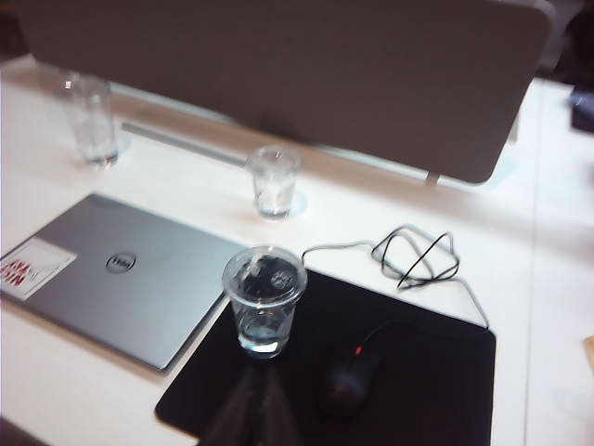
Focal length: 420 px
Operator: Does a forward move of 70cm take the gripper's fingertips past the cup? Yes or no?
Robot: Yes.
Operator: Which way does the cup have to go in the picture to reach the black mouse? Up or down?
Robot: down
Operator: Which sideways direction, as seen in the image, moves the gripper away from the black mouse?
Robot: left
